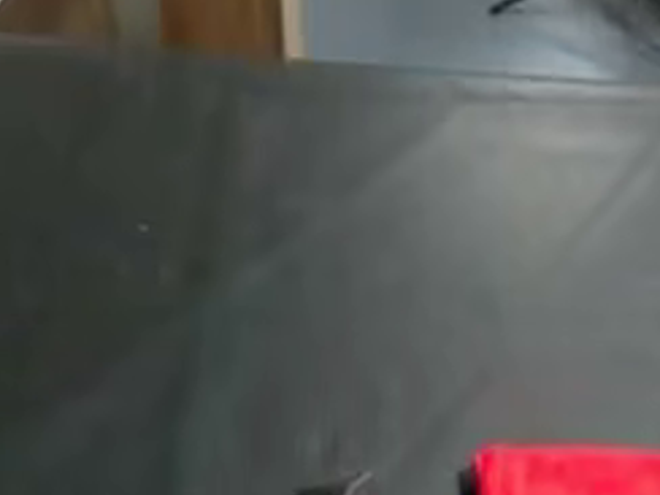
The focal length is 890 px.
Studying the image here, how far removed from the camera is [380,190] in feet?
1.07

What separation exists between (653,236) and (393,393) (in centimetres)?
12.1

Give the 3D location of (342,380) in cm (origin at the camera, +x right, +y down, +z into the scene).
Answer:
(0.4, 3.8, 25.9)

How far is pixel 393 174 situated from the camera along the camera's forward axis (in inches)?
13.14

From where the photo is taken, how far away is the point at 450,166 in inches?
13.27

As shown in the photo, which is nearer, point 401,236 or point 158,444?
point 158,444

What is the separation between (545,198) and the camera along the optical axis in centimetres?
32.4

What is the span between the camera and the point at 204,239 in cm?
30.6

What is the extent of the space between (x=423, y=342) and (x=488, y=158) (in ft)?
0.34

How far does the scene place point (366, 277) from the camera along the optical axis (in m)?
0.29

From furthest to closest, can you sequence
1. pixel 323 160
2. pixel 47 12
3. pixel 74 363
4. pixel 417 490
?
pixel 47 12
pixel 323 160
pixel 74 363
pixel 417 490

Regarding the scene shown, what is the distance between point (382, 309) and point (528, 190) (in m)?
0.09

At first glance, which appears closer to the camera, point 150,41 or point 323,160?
point 323,160

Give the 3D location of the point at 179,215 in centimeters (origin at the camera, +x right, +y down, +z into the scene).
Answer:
(-4.9, -1.1, 31.5)

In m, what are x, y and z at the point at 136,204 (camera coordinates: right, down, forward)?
(-0.063, -0.014, 0.319)

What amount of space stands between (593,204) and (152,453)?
0.582 feet

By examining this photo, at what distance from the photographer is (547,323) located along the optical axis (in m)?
0.28

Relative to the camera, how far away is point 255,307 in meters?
0.28

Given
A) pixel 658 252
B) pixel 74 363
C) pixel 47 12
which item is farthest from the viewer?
pixel 47 12

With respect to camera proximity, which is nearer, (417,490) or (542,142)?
(417,490)

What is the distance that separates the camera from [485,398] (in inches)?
9.93

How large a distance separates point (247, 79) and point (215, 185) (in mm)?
72

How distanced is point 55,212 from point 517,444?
17.2 centimetres
